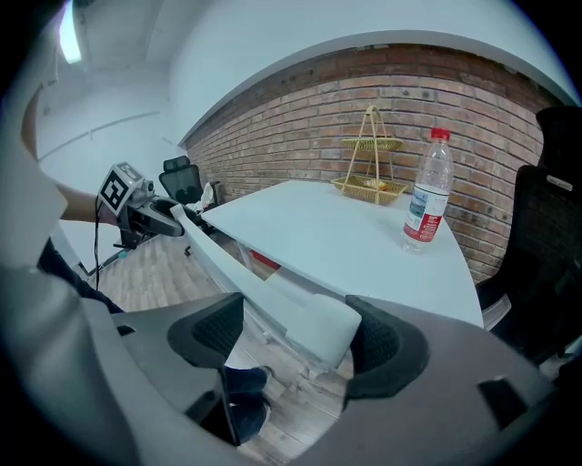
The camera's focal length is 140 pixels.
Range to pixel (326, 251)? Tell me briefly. From the lens, pixel (326, 251) is about 26.0 centimetres away.
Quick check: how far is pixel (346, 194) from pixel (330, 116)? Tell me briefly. Measured in 3D, the distance from pixel (346, 194) to pixel (330, 116) is 41.8 centimetres.
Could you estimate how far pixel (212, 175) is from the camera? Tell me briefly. In this image, the depth of pixel (212, 175) is roughly 162.2 centimetres.
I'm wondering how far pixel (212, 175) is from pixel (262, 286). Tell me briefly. The vector from pixel (262, 286) to pixel (212, 175) has a length of 199.8 centimetres.
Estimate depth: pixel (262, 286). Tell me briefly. Pixel (262, 286) lies at roughly 9.0 centimetres from the camera.
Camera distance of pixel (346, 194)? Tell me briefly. From where the picture was taken, pixel (346, 194) is about 54.4 centimetres away.
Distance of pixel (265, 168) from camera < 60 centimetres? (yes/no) No.
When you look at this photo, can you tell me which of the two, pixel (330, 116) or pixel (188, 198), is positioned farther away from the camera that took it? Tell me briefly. Of pixel (330, 116) and pixel (188, 198), the one sitting further away is pixel (188, 198).
